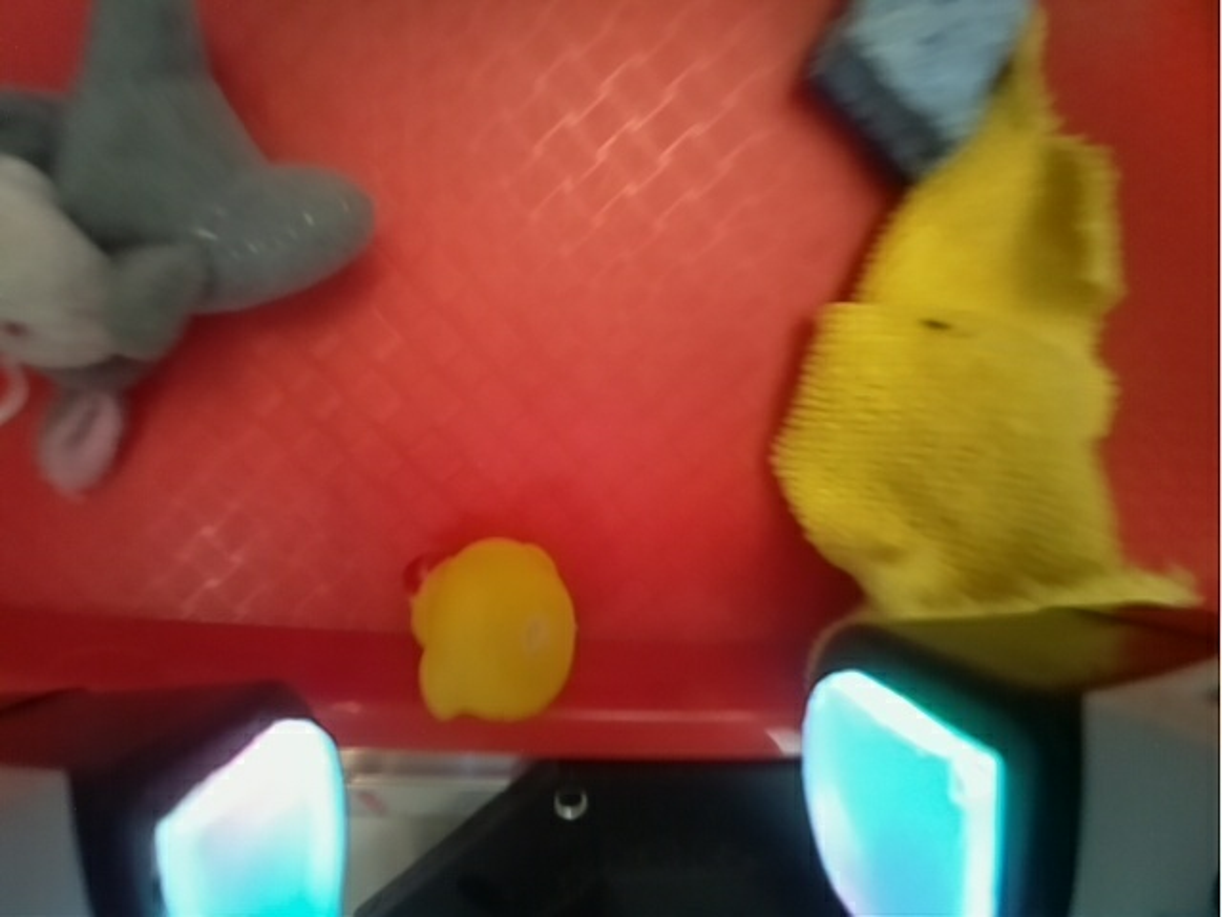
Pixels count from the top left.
Question: Width across the yellow duck, please. Use centimetres. Return JSON.
Answer: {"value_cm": 2.9}

